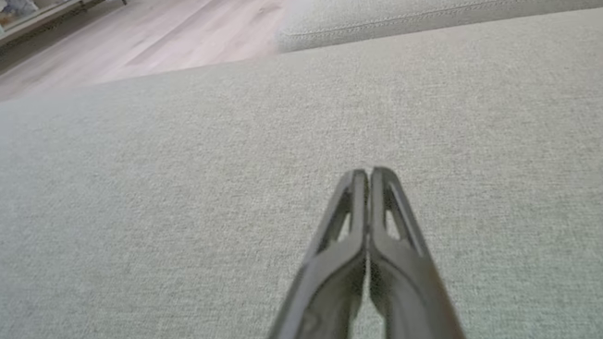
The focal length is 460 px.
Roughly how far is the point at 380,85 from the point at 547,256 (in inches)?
7.06

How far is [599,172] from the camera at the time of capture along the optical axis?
0.197 m

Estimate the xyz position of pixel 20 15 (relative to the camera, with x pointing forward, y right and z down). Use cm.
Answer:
(248.6, -143.8, -80.0)

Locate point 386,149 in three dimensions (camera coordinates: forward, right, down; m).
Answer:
(0.253, 0.048, -0.012)

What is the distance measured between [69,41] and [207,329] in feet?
8.853

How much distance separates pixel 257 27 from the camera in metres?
1.908

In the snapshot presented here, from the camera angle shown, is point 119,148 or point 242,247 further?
point 119,148

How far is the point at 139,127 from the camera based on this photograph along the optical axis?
14.60 inches

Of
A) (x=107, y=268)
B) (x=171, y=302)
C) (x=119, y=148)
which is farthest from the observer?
(x=119, y=148)

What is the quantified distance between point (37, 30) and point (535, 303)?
3.372 m

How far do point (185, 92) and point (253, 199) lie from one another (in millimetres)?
196

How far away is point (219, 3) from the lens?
2443 mm

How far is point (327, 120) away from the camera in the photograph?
29.6 cm

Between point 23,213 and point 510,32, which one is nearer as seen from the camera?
point 23,213

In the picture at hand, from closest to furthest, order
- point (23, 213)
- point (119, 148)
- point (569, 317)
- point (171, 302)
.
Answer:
1. point (569, 317)
2. point (171, 302)
3. point (23, 213)
4. point (119, 148)

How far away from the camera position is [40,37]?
2.756 m

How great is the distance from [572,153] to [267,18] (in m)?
1.921

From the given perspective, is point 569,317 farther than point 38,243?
No

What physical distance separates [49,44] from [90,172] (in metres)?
2.595

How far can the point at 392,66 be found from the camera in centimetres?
34.4

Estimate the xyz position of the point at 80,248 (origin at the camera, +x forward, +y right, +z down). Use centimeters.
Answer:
(26.4, -11.8, 4.2)

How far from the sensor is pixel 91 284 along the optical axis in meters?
0.238

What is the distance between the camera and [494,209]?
19.8cm
